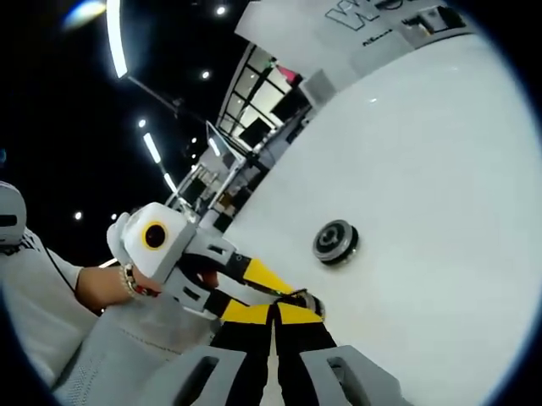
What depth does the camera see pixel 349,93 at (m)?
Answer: It's roughly 0.628 meters from the lens.
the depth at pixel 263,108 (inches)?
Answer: Depth: 145.4 inches.
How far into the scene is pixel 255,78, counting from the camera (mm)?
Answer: Approximately 2995 millimeters.
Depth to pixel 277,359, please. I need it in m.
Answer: 0.120 meters, roughly.
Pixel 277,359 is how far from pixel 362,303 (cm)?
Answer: Close to 9.0 centimeters.
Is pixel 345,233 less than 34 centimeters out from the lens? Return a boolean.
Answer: True
